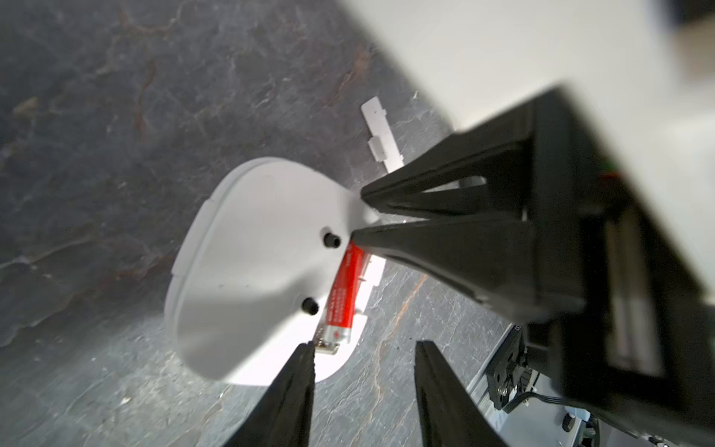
How much more forward travel do the fingers need to be level with the red battery seen at 343,292? The forward distance from the fingertips along the approach axis to the red battery seen at 343,292 is 0.030 metres.
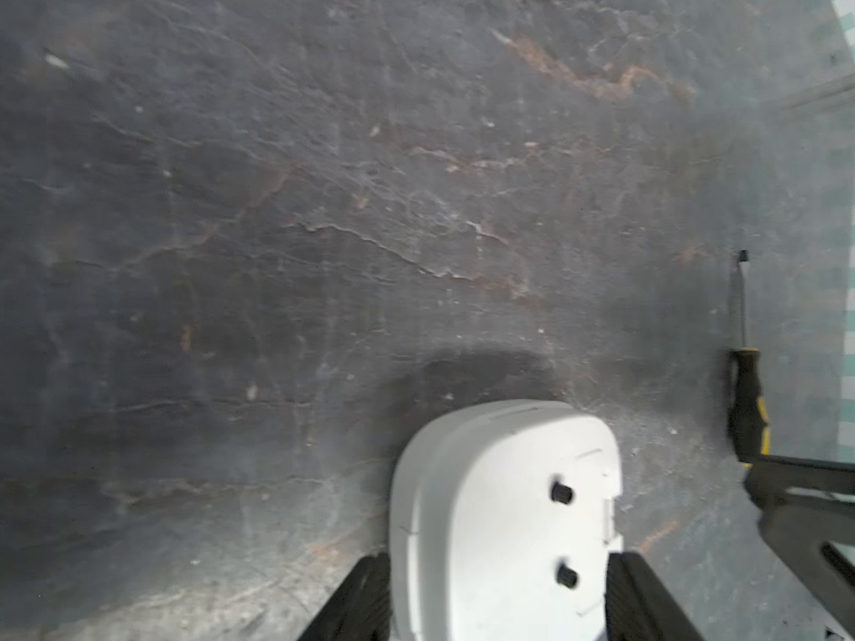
How much more forward travel do the fingers need to be level with the screwdriver seen at 749,418? The forward distance from the fingertips along the approach axis to the screwdriver seen at 749,418 is 0.202 metres.
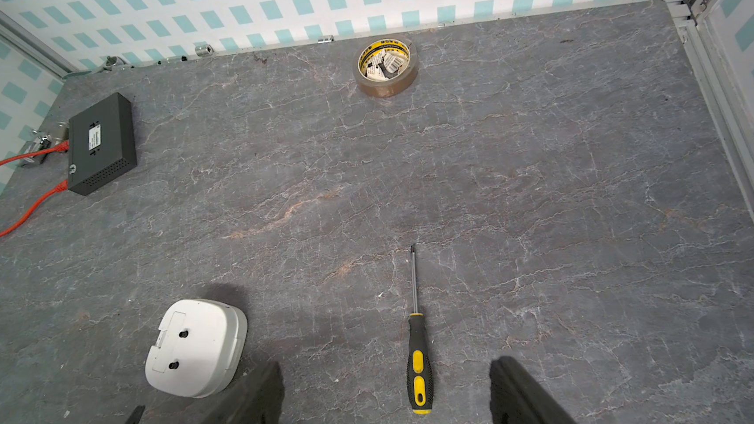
How much more forward travel do the fingers need to be level with the brown tape roll seen at 389,88? The forward distance from the fingertips along the approach axis to the brown tape roll seen at 389,88 is 0.419 metres.
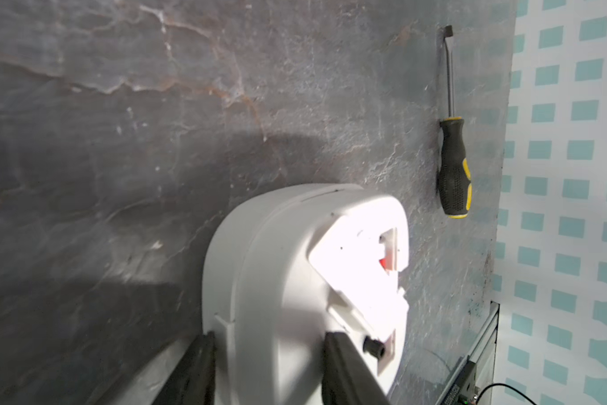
How much more forward travel do the fingers need to be level with the screwdriver seen at 454,174? The forward distance from the fingertips along the approach axis to the screwdriver seen at 454,174 is 0.172 metres.
